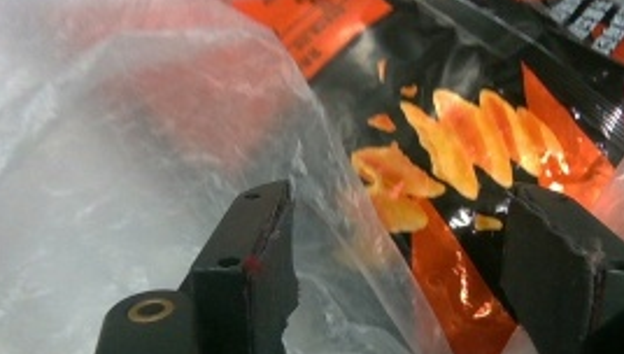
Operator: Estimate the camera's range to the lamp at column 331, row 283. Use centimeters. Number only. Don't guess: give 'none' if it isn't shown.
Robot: none
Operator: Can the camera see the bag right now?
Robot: yes
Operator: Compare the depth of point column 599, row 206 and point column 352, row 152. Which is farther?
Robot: point column 352, row 152
